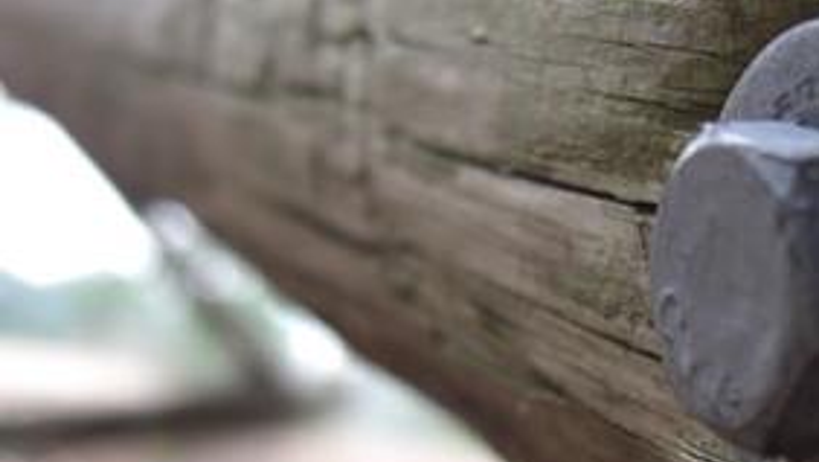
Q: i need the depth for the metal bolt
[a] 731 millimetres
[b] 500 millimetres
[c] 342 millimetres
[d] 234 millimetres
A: d
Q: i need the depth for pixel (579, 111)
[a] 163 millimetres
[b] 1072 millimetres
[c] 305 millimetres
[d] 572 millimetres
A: c
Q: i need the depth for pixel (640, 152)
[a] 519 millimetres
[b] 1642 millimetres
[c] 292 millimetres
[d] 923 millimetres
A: c
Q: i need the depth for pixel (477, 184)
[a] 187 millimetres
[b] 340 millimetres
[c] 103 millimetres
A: b
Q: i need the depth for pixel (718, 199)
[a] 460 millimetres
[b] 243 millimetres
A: b
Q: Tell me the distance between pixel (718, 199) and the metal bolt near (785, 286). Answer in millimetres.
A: 14 millimetres.
